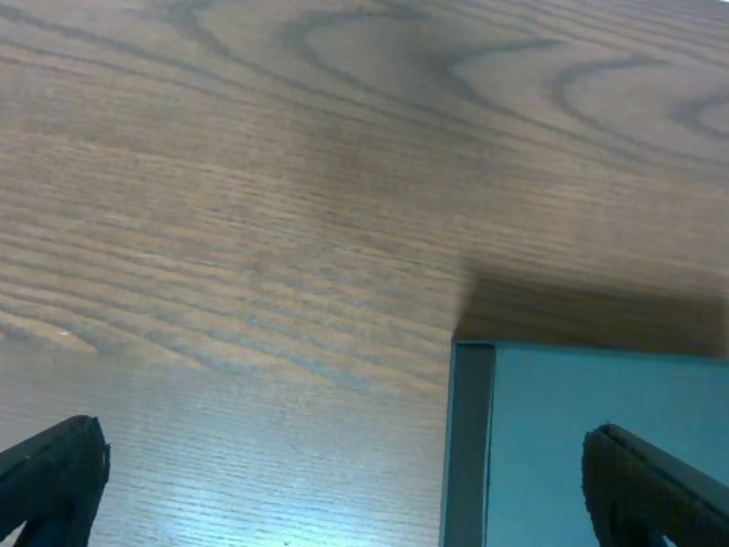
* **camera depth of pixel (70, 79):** 13.5 inches.
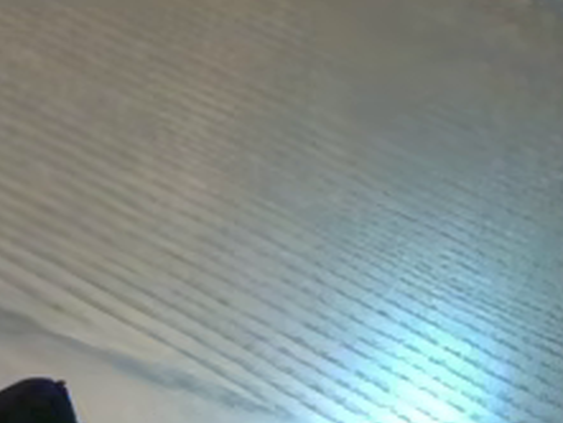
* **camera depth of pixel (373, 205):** 12.3 inches.
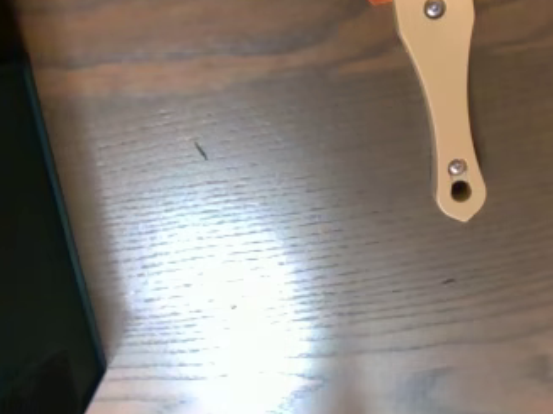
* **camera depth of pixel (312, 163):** 10.9 inches.
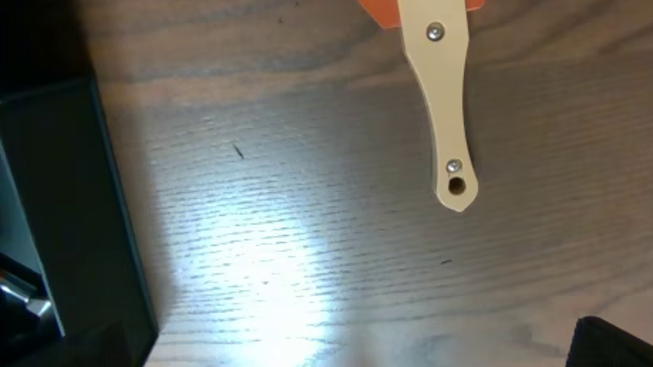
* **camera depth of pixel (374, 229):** 11.6 inches.
